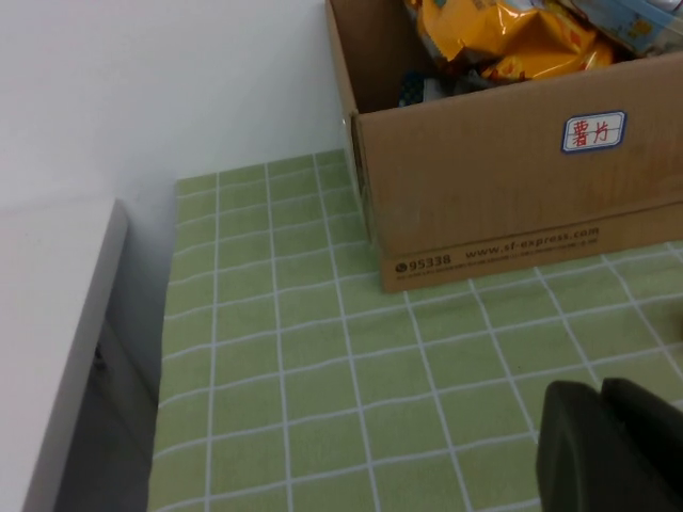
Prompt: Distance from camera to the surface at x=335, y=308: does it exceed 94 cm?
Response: No.

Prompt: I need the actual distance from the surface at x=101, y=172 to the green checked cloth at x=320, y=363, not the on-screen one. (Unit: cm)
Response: 35 cm.

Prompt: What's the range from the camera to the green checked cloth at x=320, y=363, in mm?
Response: 458 mm.

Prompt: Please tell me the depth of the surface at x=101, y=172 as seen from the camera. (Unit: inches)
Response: 26 in.

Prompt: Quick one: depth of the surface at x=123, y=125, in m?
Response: 0.63 m.

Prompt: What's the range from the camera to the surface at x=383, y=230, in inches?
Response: 18 in.

